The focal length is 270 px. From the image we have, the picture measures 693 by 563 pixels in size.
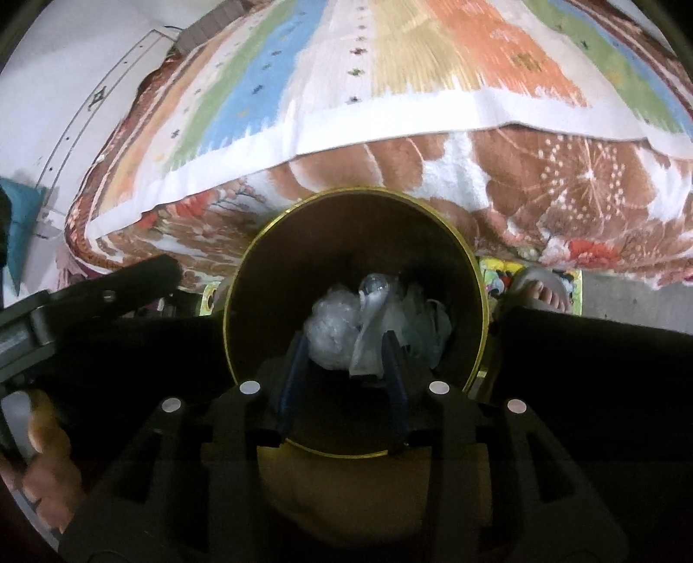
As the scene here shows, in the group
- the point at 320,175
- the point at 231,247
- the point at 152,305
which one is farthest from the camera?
the point at 152,305

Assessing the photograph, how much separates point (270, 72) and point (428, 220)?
0.997 feet

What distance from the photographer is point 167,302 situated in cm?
77.0

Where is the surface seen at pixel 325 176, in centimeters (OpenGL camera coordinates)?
(-1.7, 9.0, -23.5)

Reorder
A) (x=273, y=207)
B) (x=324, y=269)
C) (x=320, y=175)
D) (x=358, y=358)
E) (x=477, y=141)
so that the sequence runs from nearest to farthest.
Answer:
(x=477, y=141) → (x=320, y=175) → (x=273, y=207) → (x=358, y=358) → (x=324, y=269)

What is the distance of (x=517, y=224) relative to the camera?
0.725ft

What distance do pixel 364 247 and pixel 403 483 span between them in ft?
0.910

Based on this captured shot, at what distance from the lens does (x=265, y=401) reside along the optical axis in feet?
0.250

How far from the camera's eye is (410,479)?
181 mm

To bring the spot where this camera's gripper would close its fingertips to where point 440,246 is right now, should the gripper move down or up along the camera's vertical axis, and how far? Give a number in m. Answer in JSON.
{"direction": "up", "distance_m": 0.063}

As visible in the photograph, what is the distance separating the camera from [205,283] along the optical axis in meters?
0.722

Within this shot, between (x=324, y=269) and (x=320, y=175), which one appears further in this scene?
(x=324, y=269)

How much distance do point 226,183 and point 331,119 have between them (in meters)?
0.135

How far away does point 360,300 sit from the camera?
1.259 ft

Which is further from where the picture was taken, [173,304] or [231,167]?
[173,304]

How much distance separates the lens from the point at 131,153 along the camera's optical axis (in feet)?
1.401

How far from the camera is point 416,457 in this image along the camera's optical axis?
19.3cm

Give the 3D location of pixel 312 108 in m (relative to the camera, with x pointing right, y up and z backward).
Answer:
(-0.029, 0.157, -0.217)

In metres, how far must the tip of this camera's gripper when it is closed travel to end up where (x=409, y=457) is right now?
0.156

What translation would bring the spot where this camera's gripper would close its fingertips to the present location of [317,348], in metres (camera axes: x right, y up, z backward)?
(-0.037, -0.064, -0.221)

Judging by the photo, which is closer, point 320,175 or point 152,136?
point 320,175

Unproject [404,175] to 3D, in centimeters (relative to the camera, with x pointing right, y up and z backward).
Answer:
(5.2, 8.4, -21.3)

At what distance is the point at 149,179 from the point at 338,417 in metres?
0.442

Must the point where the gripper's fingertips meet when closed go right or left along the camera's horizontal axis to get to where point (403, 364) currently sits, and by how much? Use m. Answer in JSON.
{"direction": "right", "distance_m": 0.021}

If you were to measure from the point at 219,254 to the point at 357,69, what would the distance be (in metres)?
0.388

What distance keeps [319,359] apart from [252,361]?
0.113 m

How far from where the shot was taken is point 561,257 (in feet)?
0.780
